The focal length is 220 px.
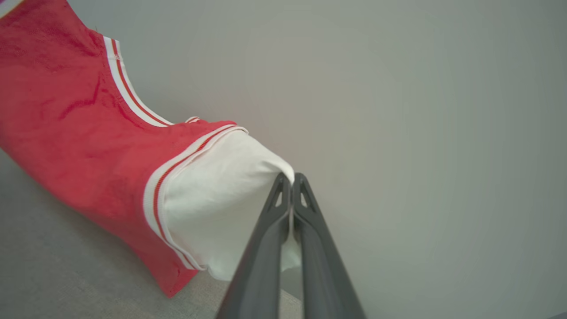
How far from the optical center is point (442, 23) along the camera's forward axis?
8.40 inches

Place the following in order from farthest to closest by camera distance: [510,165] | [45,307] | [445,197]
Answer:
[445,197]
[510,165]
[45,307]

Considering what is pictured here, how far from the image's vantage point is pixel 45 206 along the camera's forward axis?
0.878 feet

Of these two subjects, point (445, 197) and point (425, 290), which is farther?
point (425, 290)

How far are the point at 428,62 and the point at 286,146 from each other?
20.9 cm

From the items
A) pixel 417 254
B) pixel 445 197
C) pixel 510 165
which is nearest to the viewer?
pixel 510 165

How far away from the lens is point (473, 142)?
0.813ft

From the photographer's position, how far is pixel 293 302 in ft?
1.026

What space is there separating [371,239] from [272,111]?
0.892 ft

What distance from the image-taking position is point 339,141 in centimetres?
32.0

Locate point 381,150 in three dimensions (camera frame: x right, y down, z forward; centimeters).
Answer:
(13.8, -1.1, 30.3)

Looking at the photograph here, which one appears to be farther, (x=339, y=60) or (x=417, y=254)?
(x=417, y=254)

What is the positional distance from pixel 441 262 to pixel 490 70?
29.3cm

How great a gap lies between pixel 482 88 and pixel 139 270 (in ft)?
1.448

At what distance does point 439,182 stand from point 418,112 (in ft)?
0.333

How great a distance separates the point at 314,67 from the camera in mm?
293

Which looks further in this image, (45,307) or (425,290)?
(425,290)

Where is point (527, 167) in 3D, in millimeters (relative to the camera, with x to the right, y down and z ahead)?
(277, 9, 233)

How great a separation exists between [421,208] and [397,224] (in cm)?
4.8

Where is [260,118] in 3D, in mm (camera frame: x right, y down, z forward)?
(-36, -65, 350)

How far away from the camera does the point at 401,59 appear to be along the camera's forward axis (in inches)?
9.62

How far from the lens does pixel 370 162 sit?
1.042 ft

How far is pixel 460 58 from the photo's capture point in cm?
21.9
